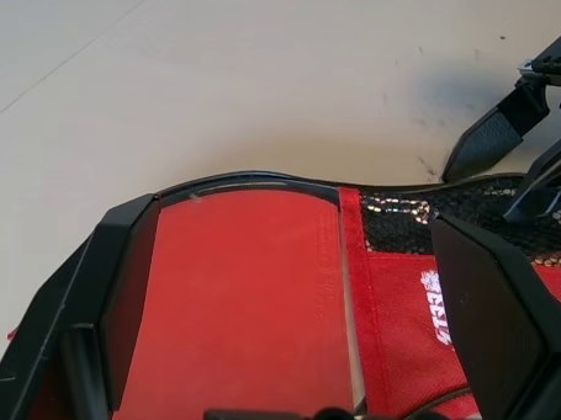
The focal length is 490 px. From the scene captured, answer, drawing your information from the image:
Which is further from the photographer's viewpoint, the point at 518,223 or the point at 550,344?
the point at 518,223

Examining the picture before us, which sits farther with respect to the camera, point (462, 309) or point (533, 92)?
point (533, 92)

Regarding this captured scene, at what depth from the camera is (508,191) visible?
28.7 cm

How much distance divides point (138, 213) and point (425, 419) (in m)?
0.074

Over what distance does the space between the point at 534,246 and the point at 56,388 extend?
0.837ft

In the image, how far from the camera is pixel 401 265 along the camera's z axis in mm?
258

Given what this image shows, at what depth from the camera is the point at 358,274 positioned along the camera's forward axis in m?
0.258

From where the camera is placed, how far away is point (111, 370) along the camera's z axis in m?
0.084

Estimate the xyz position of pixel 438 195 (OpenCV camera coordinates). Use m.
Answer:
(0.092, -0.009, 0.288)

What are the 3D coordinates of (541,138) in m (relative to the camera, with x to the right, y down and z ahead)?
(0.177, -0.049, 0.336)

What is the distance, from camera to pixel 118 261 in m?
0.092

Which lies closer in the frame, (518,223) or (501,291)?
(501,291)

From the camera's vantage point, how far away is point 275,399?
8.72 inches

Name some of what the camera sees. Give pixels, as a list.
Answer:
- glossy red panel [231, 307]

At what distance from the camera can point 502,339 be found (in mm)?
95

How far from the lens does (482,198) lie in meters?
0.285

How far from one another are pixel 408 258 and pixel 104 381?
203 mm

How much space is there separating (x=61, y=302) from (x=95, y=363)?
0.47 inches
